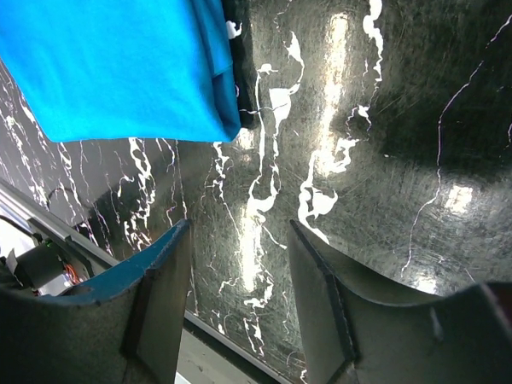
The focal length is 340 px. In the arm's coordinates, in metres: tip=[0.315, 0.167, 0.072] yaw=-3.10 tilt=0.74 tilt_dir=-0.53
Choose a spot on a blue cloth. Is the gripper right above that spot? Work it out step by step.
Blue cloth: at (112, 55)
Spot straight below the gripper: (306, 174)
Gap right in the picture ~ -0.130 m
Gap up in the picture ~ 0.058 m
Picture right, in the arm's axes = (cos(yaw), sin(yaw)) = (cos(-3.10), sin(-3.10)) = (-0.999, -0.042)
Picture up, in the arm's axes = (-sin(yaw), cos(yaw)) = (0.042, -0.999)
Move = gap right * picture right + gap up * picture up = -0.130 * (-0.999, -0.042) + 0.058 * (0.042, -0.999) = (0.132, -0.052) m
New position = tip + move = (0.315, 0.167) + (0.132, -0.052) = (0.447, 0.115) m
Length of the move = sqrt(0.132**2 + (-0.052)**2) = 0.142 m
Lined up (within 0.02 m)? 0.142 >= 0.02, so no
